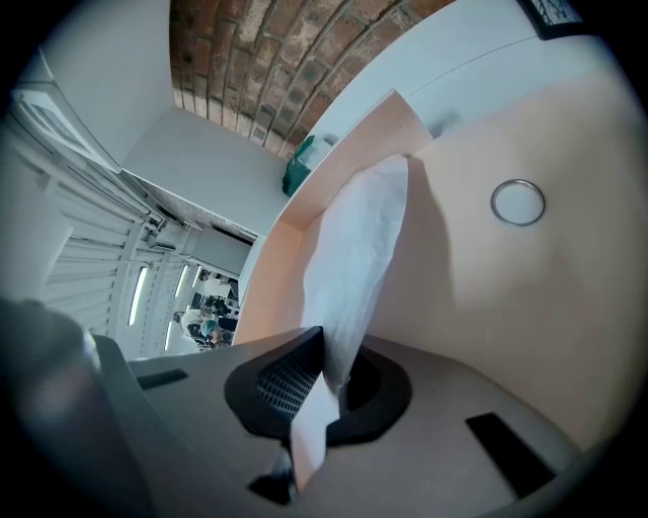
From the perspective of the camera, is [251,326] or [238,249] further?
[238,249]

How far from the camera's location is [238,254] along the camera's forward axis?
2.143 metres

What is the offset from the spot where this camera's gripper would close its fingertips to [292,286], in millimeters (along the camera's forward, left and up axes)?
(70, 32, 17)

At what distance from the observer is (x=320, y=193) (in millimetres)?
159

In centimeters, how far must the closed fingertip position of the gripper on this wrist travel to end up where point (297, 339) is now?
2.1

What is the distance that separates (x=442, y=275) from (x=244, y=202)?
1.370 feet

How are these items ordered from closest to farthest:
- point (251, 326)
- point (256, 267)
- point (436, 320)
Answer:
point (436, 320) < point (251, 326) < point (256, 267)

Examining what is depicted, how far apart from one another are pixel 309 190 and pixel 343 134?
0.777 feet

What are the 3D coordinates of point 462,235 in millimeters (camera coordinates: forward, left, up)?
(65, -72, 11)

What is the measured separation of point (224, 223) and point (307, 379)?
212.0cm

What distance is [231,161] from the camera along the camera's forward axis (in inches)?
13.08

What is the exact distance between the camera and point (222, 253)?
79.69 inches

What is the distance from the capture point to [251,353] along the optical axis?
0.067 m

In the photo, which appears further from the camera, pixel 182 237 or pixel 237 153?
pixel 182 237

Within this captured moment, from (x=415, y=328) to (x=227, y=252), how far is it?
2497 millimetres

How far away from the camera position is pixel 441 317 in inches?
2.39

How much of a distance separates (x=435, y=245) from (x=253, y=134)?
0.601m

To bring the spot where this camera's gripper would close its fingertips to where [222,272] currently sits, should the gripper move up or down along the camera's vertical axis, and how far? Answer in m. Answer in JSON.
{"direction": "down", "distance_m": 0.200}

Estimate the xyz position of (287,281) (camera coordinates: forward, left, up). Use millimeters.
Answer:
(182, 46, -31)

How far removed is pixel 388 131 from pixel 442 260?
102 mm

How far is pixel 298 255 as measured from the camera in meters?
0.192

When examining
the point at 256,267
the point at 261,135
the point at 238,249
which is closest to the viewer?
the point at 256,267

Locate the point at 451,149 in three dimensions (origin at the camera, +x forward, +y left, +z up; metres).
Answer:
(0.081, -0.093, 0.079)

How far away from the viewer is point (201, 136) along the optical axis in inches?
11.14

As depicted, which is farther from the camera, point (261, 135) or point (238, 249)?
point (238, 249)

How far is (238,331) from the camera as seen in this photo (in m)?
0.142

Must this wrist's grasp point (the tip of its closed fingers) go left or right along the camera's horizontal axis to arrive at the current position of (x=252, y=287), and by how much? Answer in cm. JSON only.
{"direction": "left", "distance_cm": 7.5}
